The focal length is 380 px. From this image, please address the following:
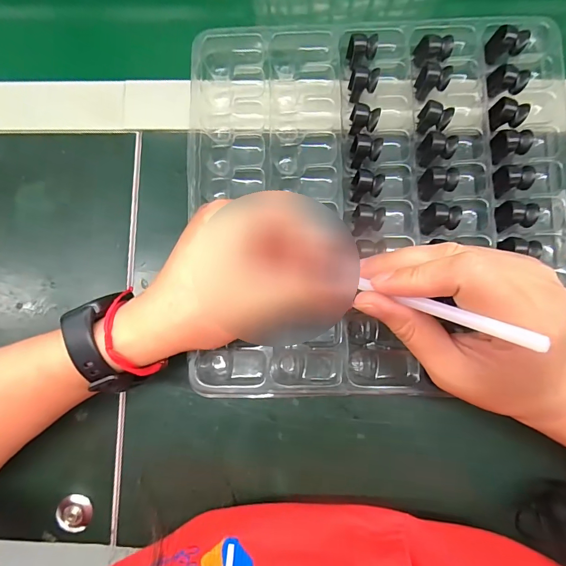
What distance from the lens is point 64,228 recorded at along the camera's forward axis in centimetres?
50.3

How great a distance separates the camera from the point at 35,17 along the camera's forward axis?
2.875 ft

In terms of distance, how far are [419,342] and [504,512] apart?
0.532ft

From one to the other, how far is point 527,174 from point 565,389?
140 millimetres

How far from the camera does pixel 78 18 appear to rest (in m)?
0.920

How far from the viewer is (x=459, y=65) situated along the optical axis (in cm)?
26.9

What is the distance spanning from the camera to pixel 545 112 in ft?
0.869

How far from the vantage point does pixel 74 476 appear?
275 mm

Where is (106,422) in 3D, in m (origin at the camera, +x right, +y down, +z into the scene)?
(-0.126, 0.100, 0.274)

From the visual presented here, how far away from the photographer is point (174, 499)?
0.882ft

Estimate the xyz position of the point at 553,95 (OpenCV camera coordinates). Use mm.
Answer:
(180, -125, 255)

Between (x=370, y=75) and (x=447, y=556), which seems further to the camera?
(x=370, y=75)

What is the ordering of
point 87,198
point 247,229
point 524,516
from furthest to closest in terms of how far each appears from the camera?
point 87,198, point 524,516, point 247,229

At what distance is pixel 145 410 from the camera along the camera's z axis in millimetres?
278

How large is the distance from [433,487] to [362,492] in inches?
2.09

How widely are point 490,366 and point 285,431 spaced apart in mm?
145

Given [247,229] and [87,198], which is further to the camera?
[87,198]

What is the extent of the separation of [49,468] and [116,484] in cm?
5.3

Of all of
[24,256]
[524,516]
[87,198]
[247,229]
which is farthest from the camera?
[87,198]

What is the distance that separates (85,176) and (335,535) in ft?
1.633

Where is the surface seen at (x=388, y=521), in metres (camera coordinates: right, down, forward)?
(0.061, 0.138, 0.221)

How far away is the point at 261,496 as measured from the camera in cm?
26.3

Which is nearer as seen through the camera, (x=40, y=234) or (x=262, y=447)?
(x=262, y=447)
